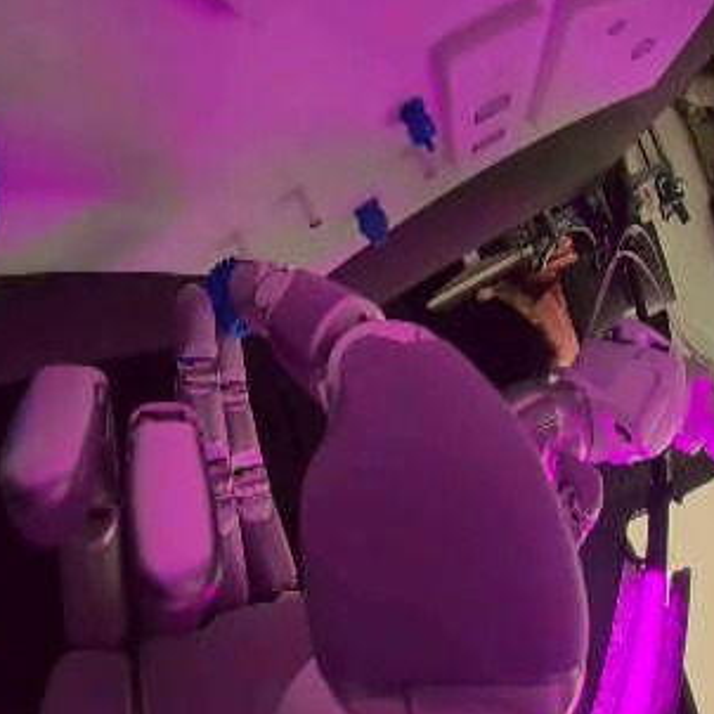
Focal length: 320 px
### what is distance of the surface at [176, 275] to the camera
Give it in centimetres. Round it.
17 centimetres

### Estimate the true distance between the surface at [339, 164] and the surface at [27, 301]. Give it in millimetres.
172 millimetres

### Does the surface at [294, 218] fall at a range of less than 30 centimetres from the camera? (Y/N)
Y

